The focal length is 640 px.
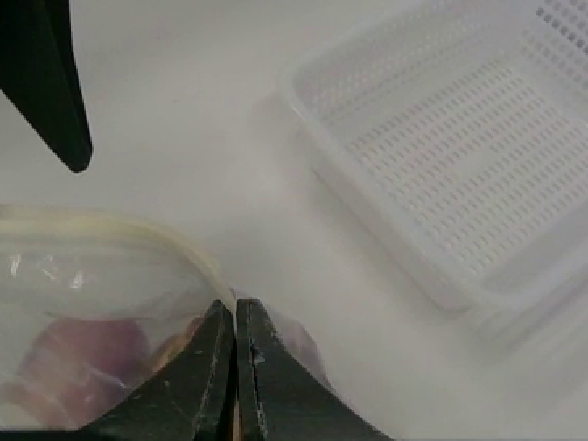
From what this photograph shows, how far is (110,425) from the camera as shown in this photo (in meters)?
0.076

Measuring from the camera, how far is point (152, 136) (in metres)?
0.583

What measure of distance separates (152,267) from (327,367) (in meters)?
0.341

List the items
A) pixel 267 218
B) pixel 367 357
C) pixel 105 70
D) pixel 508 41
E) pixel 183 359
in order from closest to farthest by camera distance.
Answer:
pixel 183 359 → pixel 367 357 → pixel 267 218 → pixel 105 70 → pixel 508 41

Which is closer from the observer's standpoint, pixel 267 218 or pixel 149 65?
pixel 267 218

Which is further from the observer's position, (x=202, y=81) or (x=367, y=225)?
(x=202, y=81)

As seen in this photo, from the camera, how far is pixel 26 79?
227mm

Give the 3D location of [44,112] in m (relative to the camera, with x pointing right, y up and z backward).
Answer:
(-0.092, 0.040, -0.228)

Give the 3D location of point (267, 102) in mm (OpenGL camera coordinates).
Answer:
(-27, 116, -624)

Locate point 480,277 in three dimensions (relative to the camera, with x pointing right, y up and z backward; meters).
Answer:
(0.159, -0.049, -0.553)

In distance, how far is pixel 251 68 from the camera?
64.3 cm

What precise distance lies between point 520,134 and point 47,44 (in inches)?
20.84

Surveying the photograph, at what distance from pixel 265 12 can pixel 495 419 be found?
465 mm

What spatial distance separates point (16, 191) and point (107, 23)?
218 millimetres

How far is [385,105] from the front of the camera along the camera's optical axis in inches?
24.74

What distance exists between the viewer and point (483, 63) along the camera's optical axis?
0.683 metres

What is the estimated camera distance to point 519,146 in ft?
2.083

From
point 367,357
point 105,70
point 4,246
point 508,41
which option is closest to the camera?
point 4,246

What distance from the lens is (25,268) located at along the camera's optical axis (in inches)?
7.74

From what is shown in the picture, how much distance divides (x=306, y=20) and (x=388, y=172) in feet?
0.691

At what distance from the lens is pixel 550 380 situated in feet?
1.703

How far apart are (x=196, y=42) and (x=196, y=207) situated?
0.200 metres

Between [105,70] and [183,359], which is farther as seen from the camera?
[105,70]
